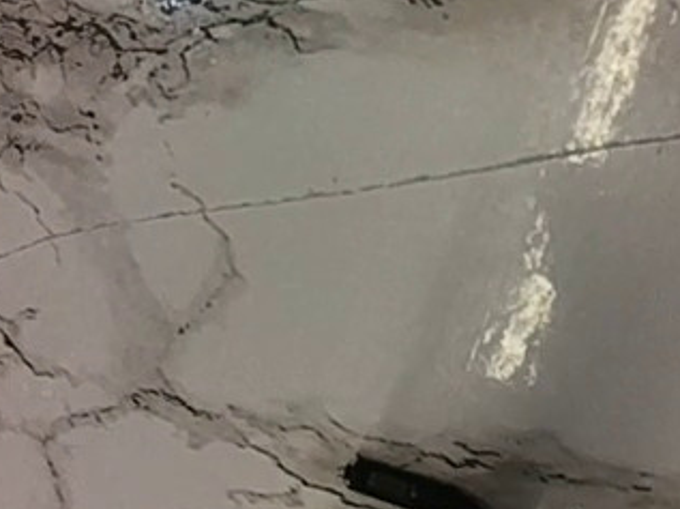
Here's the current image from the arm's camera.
[request] please estimate depth for the point at (249, 157)
In inches, please.
[reply] 5.3
[request] Tell me the distance between the camera and the point at (367, 467). In inches, please.
[reply] 5.0
[request] Find the distance between the point at (99, 91) and the camera. In inches, please.
[reply] 5.7
[request] Who is nearer to the camera, the point at (623, 155) or the point at (222, 196)?
[reply] point at (623, 155)
[request] How far from the camera would you say the point at (492, 127) is in inches?
[reply] 4.7
[request] What's the z-distance of the point at (78, 24) from the camera in inches?
[reply] 5.8
[request] Distance from the point at (78, 24) to the point at (623, 155) in inches?
[reply] 4.4
